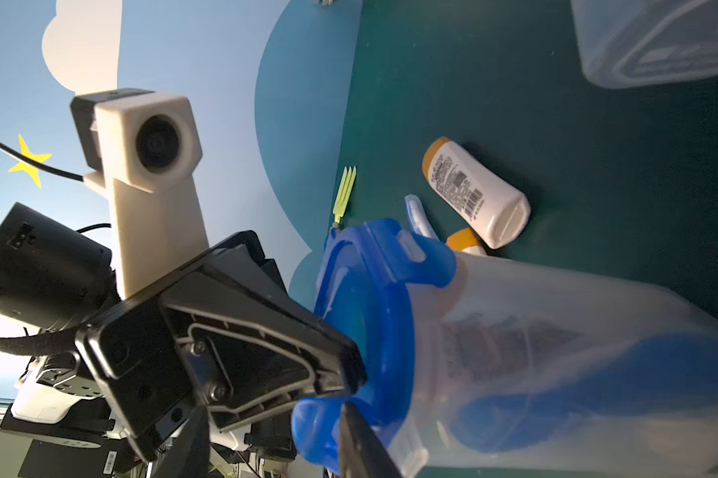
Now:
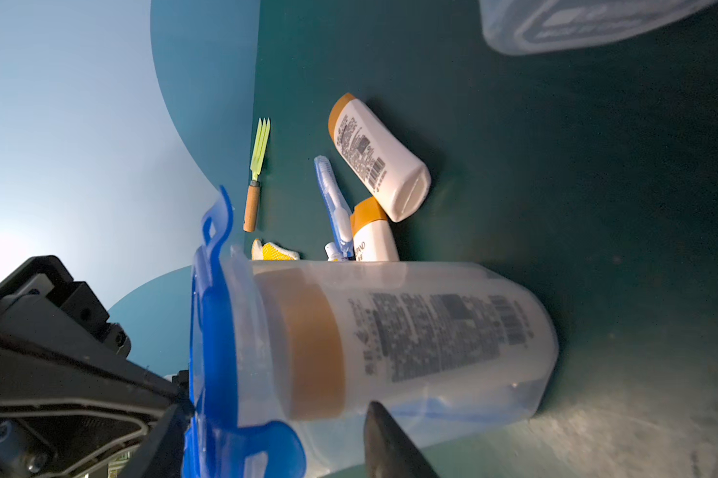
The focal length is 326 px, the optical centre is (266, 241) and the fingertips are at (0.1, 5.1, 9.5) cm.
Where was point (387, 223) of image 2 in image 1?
[484, 249]
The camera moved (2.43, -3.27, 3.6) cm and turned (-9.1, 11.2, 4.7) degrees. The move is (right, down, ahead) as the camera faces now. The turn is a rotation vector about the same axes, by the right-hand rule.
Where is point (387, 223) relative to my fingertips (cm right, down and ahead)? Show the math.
Same point in image 1: (484, 249)
Lens distortion: small
Without the rotation = (484, 249) rotated by (9.1, -11.2, -4.7) degrees = (401, 185)
Shift in y = 185 - 223 = -38 px
Pixels from centre = 185 - 241 = -56 px
Depth = (focal length · move down - pixels from centre · move ahead) / shift = (326 · (-3.27) - (-56) · 3.6) / (-38) = (-1066.02 - (-201.6)) / (-38) = -864.42 / (-38) = 22.7 cm
Right of the camera = (x - centre x) · depth / focal length = (387 - 266) · 22.7 / 326 = 8.4 cm
Down from the camera = (y - centre y) · depth / focal length = (223 - 241) · 22.7 / 326 = -1.3 cm
From the fingertips = (right, down, depth) - fingertips = (8.4, -1.3, 22.7) - (0.1, 5.1, 9.5) = (8.3, -6.4, 13.2) cm
Between the fingers? no
